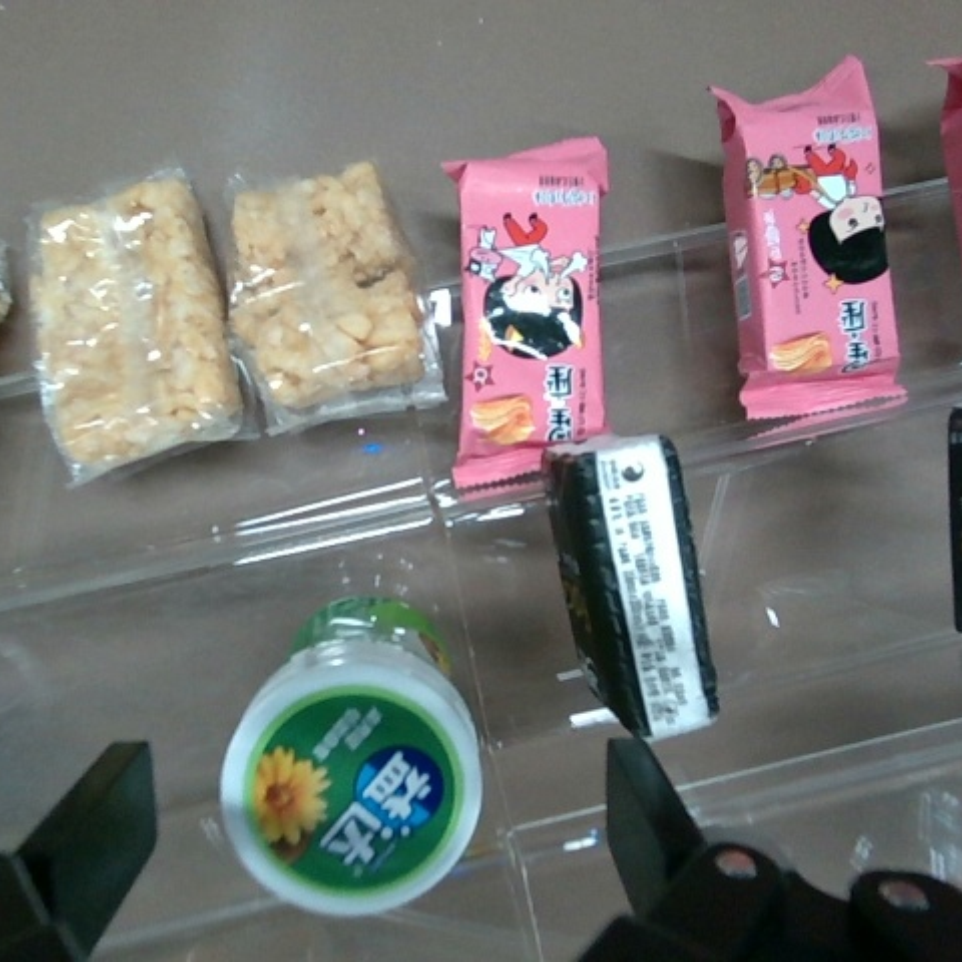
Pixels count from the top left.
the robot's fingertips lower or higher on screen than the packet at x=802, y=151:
lower
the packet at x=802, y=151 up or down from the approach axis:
up
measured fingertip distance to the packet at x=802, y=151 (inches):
10
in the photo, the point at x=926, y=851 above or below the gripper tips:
below
